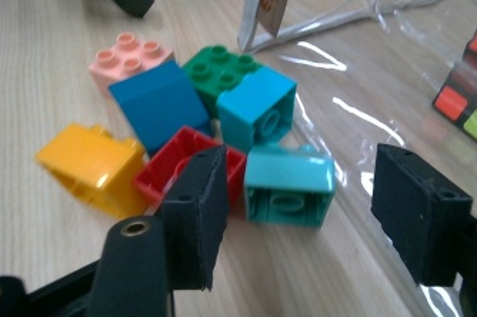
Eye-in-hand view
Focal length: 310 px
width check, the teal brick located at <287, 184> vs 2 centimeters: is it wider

Yes

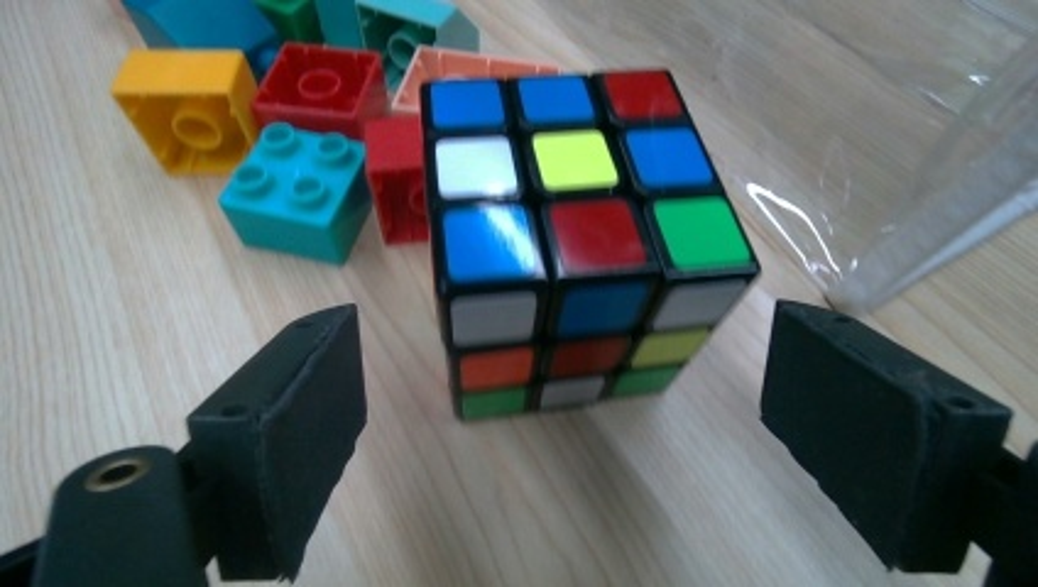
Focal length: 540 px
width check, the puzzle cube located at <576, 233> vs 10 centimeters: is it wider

No

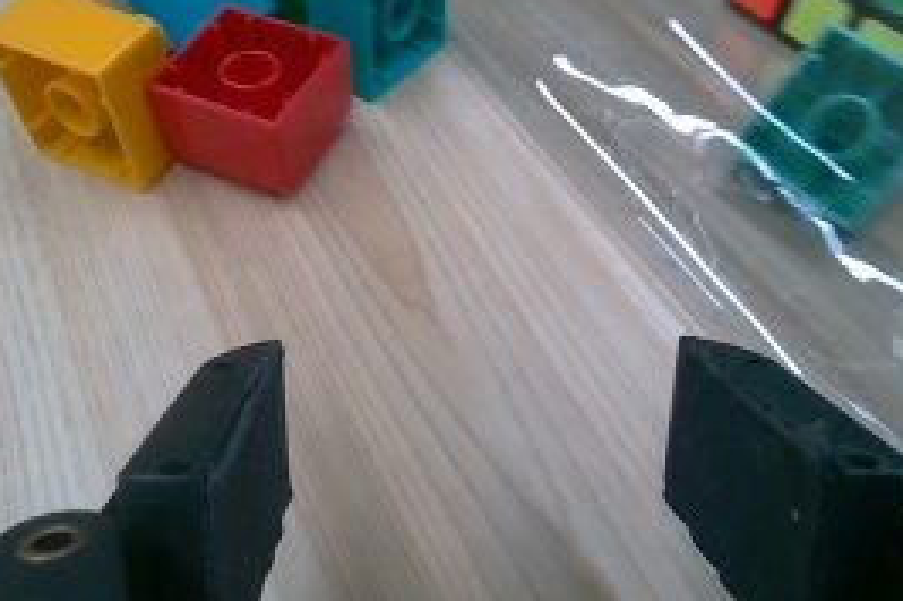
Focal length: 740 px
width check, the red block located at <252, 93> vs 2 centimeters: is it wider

Yes

